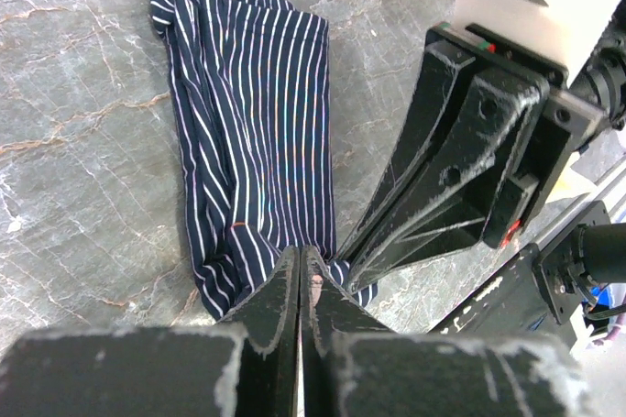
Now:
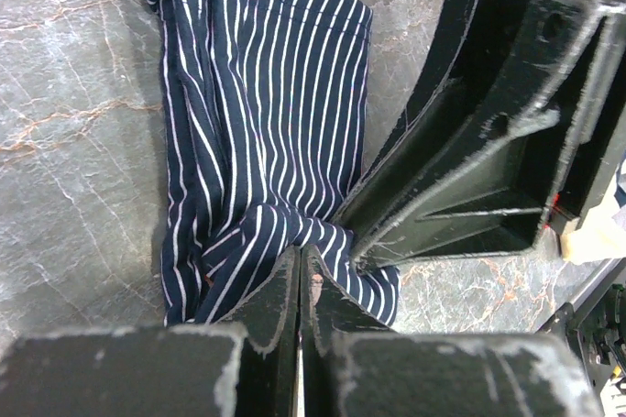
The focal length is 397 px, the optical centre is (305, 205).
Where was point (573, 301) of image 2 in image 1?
[538, 242]
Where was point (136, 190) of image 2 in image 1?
[137, 165]
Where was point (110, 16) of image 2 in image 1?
[105, 41]
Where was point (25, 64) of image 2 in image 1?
[50, 83]
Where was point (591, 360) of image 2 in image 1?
[557, 290]
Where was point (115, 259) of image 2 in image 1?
[128, 216]
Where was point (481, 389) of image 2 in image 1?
on the gripper
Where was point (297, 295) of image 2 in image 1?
on the gripper
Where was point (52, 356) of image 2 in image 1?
on the gripper
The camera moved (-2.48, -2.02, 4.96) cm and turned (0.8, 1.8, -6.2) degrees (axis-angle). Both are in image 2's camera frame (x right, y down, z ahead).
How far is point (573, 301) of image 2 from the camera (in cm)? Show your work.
Match in image 1: (538, 242)
Lens distortion: small
Corrected for the turn = (538, 242) rotated by (-0.8, -1.8, 6.2) degrees = (516, 271)
Parallax in x = 516 − 573 = -57 px
Pixels from centre = 516 − 305 = 211 px
Depth = (focal length × move right − pixels from centre × move ahead) / parallax = (397 × (-2.48) − 211 × 4.96) / (-57) = (-984.56 − 1046.56) / (-57) = -2031.12 / (-57) = 35.6 cm
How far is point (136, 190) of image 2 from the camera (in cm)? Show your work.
Match in image 1: (137, 165)
Lens distortion: small
Corrected for the turn = (137, 165) rotated by (-0.8, -1.8, 6.2) degrees = (128, 151)
Parallax in y = 151 − 190 = -39 px
Pixels from centre = 151 − 205 = -54 px
Depth = (focal length × move down − pixels from centre × move ahead) / parallax = (397 × (-2.02) − (-54) × 4.96) / (-39) = (-801.94 − (-267.84)) / (-39) = -534.1 / (-39) = 13.7 cm
